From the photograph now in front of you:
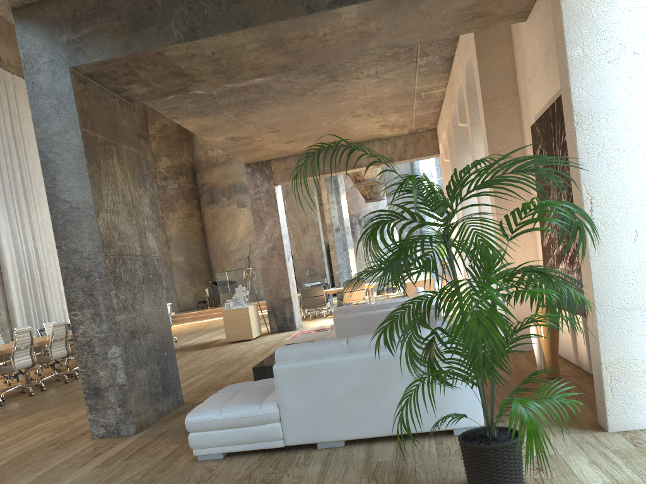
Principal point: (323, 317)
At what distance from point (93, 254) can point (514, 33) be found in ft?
15.6

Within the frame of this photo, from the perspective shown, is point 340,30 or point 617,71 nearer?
point 617,71

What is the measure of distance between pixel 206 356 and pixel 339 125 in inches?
194

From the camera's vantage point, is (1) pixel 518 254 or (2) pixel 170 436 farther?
(1) pixel 518 254

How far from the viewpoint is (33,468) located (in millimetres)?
4409

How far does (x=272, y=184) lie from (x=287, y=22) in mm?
7891

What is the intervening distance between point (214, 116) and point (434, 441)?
22.4 feet

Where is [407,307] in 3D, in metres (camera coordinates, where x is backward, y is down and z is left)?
(-2.58, -0.04, -0.39)

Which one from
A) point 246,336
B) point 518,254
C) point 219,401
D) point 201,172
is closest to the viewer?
point 219,401

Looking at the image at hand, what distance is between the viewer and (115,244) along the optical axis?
5.13 meters

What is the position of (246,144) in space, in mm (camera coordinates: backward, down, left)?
(-10610, -3312, 1467)

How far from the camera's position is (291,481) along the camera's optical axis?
328 cm

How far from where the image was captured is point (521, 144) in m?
5.96

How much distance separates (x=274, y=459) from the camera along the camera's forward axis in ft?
12.3

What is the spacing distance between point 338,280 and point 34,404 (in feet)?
39.4

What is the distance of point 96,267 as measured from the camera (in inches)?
194

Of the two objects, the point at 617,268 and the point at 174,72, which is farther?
the point at 174,72

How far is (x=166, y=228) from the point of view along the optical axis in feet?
88.8

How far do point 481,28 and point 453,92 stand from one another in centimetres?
301

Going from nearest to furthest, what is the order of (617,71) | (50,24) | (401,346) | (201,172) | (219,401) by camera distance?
(401,346) < (617,71) < (219,401) < (50,24) < (201,172)

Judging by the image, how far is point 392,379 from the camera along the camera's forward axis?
12.1 ft

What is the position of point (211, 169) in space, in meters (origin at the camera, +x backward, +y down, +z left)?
(-26.44, -7.05, 5.31)

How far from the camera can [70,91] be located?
4.80 meters
